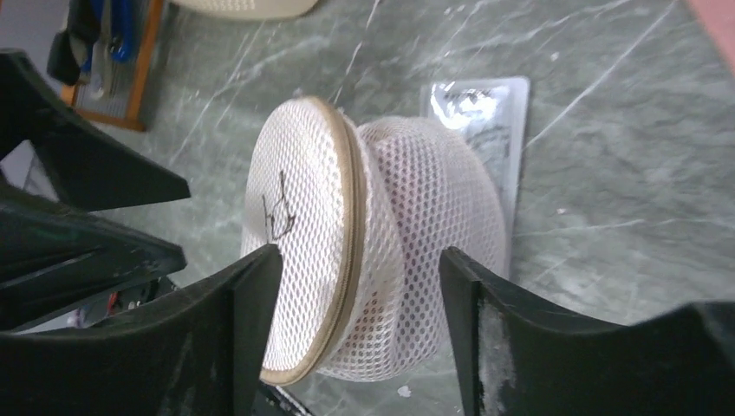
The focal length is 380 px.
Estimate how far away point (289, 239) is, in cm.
19.8
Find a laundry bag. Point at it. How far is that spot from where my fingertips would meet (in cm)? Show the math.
Where the fingertips would meet: at (359, 253), depth ≈ 14.9 cm
Laundry bag: at (371, 194), depth ≈ 16.9 cm
Forward = object depth - fingertip depth = 16.9 - 14.9 = 2.0 cm
Right of the fingertips ≈ 0.4 cm
Down from the fingertips ≈ -2.4 cm
Straight-line distance = √(forward² + right² + down²) = √(2.0² + 0.4² + (-2.4)²) = 3.1 cm
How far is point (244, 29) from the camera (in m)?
0.408
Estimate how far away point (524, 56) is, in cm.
27.0
